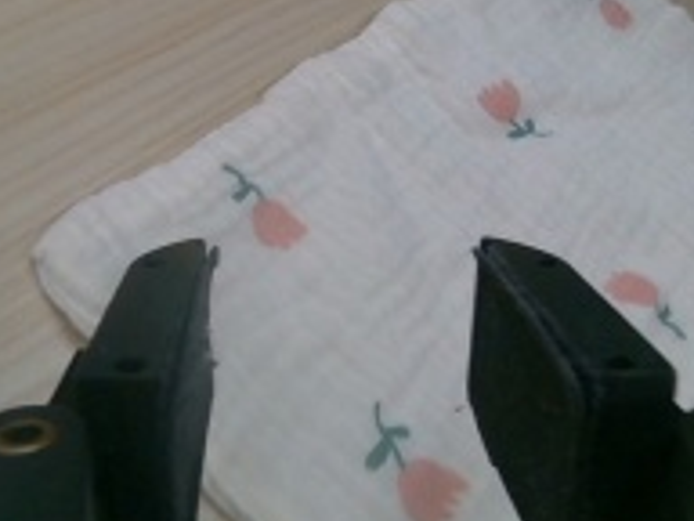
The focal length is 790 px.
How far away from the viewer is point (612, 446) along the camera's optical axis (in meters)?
0.07

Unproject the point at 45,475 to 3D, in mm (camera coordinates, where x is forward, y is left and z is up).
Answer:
(61, 24, -17)

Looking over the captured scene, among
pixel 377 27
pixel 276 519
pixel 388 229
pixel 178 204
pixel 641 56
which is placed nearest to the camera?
pixel 276 519

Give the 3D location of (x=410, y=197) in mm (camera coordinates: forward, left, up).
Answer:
(229, -18, 18)

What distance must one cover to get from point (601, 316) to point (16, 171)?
0.15 metres

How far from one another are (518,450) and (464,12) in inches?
9.23

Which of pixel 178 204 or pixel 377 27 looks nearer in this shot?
pixel 178 204

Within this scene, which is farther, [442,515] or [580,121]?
[580,121]

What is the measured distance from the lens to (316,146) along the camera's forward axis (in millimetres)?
227

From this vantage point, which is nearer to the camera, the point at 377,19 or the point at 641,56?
the point at 377,19

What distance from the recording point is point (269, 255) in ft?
0.66

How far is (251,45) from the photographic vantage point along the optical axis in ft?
0.79

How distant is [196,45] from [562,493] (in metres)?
0.19

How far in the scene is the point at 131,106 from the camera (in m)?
0.21

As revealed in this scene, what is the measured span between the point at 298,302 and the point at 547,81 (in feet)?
0.46

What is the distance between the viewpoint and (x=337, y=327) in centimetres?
19.6

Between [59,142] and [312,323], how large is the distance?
80mm

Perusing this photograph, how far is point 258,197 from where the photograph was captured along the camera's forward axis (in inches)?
8.22

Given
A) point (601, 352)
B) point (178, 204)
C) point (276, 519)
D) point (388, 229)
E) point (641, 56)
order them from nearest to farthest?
point (601, 352)
point (276, 519)
point (178, 204)
point (388, 229)
point (641, 56)

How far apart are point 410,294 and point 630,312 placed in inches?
2.75

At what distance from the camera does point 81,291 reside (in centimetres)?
17.6

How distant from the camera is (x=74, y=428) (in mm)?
67

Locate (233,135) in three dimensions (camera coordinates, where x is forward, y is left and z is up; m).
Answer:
(0.217, 0.032, 0.035)
